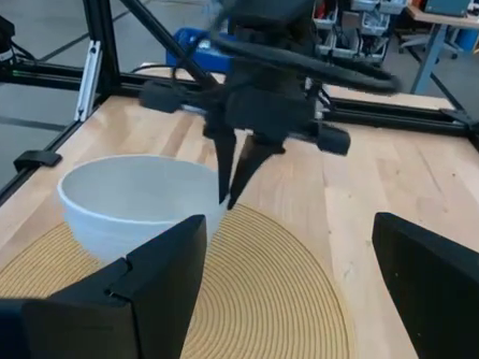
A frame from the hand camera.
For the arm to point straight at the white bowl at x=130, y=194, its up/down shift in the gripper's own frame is 10.2 cm down.
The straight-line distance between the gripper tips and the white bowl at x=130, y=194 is 30.1 cm.
